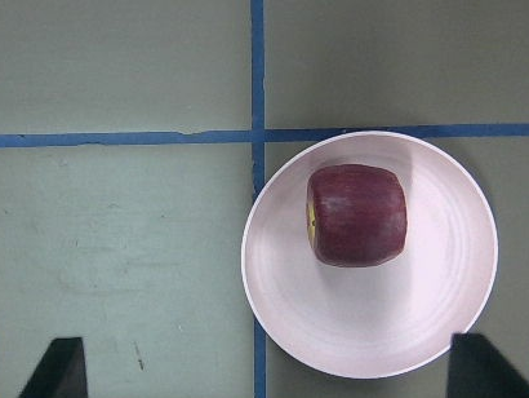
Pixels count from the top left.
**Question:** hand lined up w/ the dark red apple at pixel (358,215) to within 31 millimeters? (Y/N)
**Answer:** N

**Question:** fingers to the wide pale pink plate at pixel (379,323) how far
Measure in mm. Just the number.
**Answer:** 370

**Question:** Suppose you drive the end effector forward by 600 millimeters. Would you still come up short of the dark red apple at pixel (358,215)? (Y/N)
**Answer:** N

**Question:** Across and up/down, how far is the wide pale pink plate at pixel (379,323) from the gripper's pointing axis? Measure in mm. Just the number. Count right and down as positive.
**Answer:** (113, 130)

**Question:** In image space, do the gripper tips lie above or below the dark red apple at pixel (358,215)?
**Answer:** below

